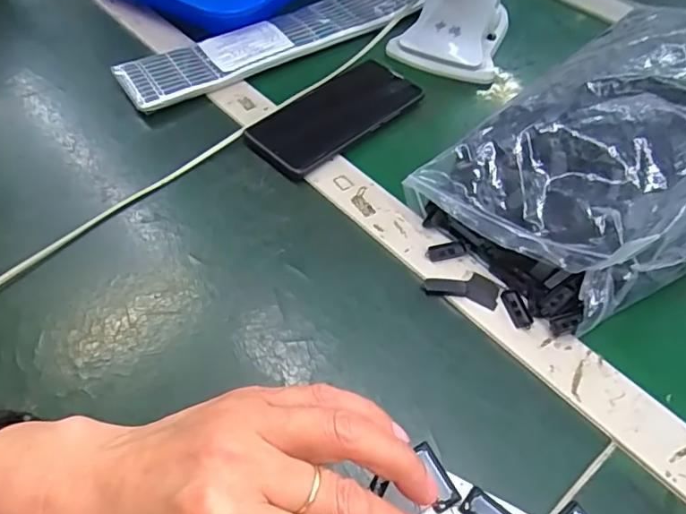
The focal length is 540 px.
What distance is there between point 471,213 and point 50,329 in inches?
12.08

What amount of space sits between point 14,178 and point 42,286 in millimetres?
120

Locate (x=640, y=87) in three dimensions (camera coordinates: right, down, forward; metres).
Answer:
(0.217, -0.124, 0.404)

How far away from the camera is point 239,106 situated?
0.494 m

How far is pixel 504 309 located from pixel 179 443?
25.1cm

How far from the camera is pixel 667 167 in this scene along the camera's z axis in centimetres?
36.4

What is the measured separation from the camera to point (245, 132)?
18.11 inches

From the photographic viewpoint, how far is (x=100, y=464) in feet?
0.684

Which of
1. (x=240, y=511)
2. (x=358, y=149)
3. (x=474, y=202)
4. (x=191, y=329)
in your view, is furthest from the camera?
(x=358, y=149)

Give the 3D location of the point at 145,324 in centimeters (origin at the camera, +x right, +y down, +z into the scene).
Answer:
(-13.5, 4.6, 36.0)

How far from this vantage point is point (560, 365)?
0.353 metres

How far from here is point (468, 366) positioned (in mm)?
349

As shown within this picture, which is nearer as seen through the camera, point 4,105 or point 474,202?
point 474,202

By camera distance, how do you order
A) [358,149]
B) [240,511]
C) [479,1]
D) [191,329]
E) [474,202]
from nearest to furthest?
[240,511] → [191,329] → [474,202] → [358,149] → [479,1]

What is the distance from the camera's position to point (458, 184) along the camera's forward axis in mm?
409

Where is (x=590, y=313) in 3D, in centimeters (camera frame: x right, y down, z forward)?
(16.0, 3.7, 35.8)

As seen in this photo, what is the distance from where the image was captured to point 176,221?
1.342ft

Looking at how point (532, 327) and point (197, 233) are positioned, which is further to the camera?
point (197, 233)

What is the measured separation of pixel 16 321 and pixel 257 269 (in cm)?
16.9

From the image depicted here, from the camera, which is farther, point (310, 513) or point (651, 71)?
point (651, 71)

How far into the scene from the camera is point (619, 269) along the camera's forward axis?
351 mm

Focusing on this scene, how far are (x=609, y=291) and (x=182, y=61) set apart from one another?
16.36 inches

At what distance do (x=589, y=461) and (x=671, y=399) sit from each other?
74mm
